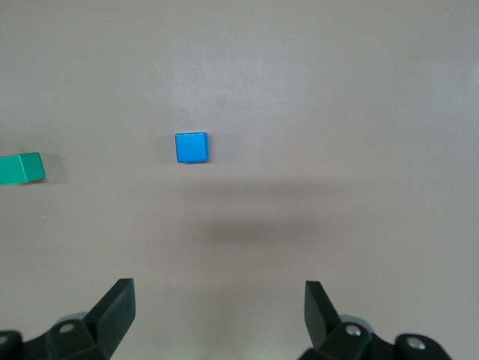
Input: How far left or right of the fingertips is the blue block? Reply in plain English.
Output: Just about 0.072 m left.
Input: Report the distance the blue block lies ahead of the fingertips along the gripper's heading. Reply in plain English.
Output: It's 0.346 m.
